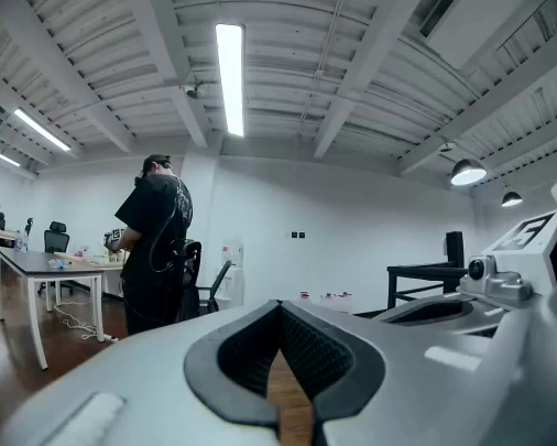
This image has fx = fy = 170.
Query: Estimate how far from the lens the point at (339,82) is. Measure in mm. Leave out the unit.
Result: 1386
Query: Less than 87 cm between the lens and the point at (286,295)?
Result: nope
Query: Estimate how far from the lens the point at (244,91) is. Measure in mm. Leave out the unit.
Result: 1153
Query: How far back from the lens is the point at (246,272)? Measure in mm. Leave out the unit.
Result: 2141
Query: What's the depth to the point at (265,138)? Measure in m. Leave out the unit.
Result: 2.459
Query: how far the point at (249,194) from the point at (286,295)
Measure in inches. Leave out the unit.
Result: 59.1
